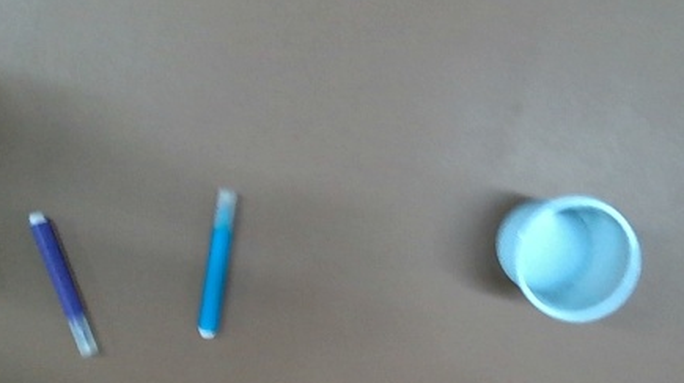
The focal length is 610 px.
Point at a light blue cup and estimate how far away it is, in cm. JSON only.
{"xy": [568, 248], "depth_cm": 52.2}
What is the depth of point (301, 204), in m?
0.54
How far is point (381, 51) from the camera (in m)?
0.51
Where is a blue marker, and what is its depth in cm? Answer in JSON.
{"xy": [41, 228], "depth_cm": 53.5}
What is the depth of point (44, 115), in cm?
52.9
